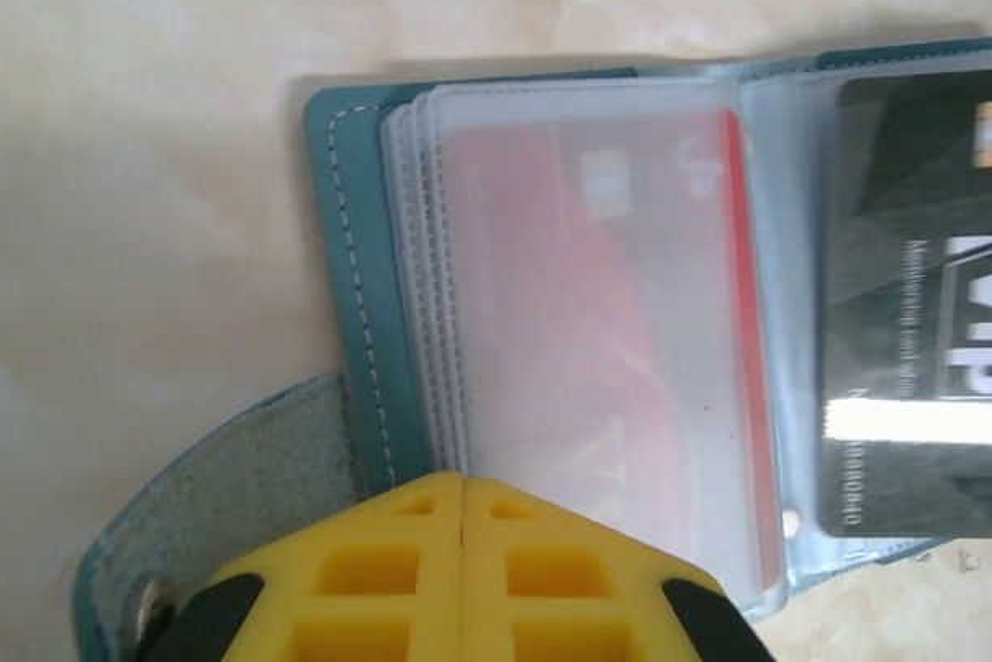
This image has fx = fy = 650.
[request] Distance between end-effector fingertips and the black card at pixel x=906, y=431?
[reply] roughly 8.6 cm
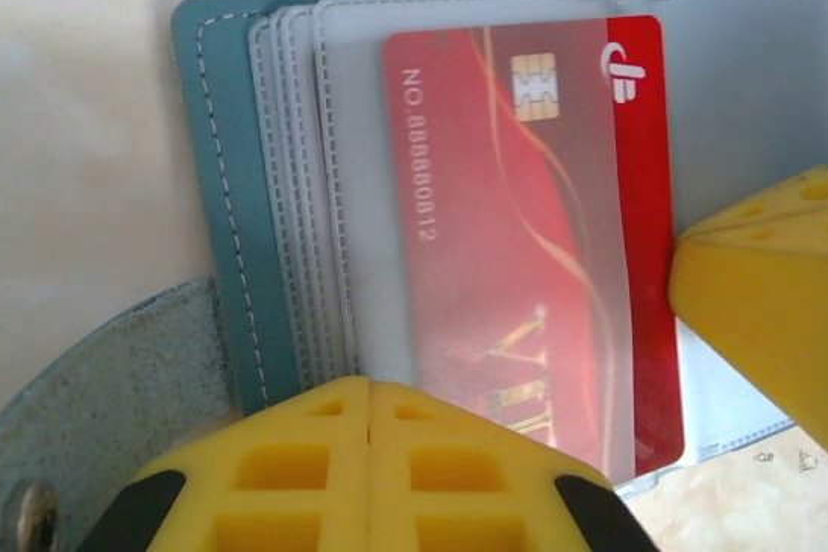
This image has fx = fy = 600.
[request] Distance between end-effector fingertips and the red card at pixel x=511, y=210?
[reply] roughly 4.0 cm
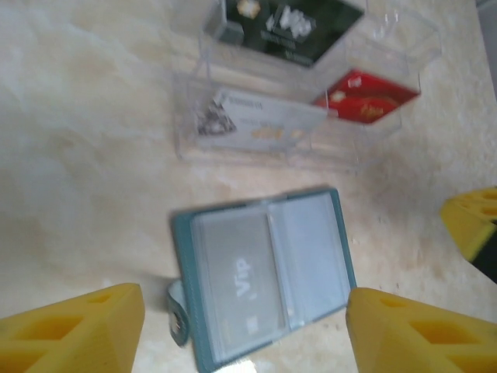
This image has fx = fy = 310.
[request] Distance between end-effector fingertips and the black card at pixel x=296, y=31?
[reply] roughly 17.0 cm
